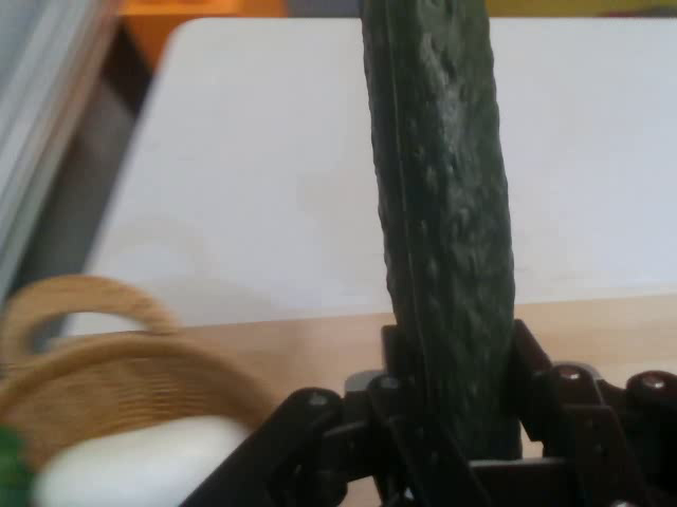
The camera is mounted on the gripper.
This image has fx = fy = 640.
Which has more distance from the camera: the spot at pixel (525, 151) or the spot at pixel (231, 365)?
=> spot at pixel (525, 151)
From the camera, how far is the spot at pixel (115, 251)? [metres] Number only.
=> 0.511
Work out how far the spot at pixel (606, 177) is from the camera's viewpoint. [metres] Number only.
=> 0.493
Estimate the true distance between the spot at pixel (525, 151) and the spot at pixel (115, 251). [metres] Number only.
=> 0.335
Estimate the camera's range to the spot at pixel (271, 180). [metres] Number only.
=> 0.522
Say the depth of the spot at pixel (153, 108). [metres] Number only.
=> 0.571
